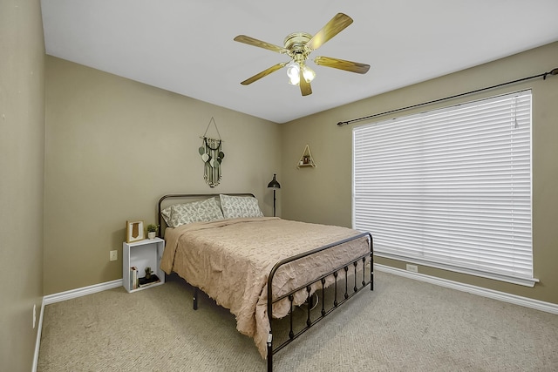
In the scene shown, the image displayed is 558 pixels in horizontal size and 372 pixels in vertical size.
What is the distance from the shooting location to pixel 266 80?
299cm

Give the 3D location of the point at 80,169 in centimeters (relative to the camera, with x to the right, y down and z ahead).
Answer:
(-220, -18, 260)

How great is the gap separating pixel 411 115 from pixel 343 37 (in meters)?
1.61

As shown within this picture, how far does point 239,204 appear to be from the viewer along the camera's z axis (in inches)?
146

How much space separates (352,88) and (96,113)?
10.5 ft

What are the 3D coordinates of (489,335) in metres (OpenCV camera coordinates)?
(1.72, 1.23, 1.92)

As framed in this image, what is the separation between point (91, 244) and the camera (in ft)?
8.76

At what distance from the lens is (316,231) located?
8.80 feet

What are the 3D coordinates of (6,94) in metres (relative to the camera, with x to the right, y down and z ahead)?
(-1.00, -0.34, 0.86)

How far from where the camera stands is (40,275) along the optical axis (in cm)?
210

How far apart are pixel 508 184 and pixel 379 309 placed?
6.23ft

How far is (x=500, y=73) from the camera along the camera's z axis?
99.1 inches

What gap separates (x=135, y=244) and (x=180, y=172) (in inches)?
45.0

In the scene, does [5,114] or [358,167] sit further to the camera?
[358,167]

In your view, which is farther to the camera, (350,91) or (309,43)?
(350,91)

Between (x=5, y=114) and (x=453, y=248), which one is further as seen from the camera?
(x=453, y=248)

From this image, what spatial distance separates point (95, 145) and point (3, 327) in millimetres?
2398

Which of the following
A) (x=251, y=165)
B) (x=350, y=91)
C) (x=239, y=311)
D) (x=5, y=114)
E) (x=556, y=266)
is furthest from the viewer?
(x=251, y=165)

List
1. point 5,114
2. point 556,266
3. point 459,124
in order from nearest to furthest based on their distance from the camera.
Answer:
1. point 5,114
2. point 556,266
3. point 459,124

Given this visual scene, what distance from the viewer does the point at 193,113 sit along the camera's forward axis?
3.55m

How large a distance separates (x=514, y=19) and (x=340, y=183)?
8.35 ft

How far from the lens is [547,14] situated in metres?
1.89

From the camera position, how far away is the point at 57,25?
201cm
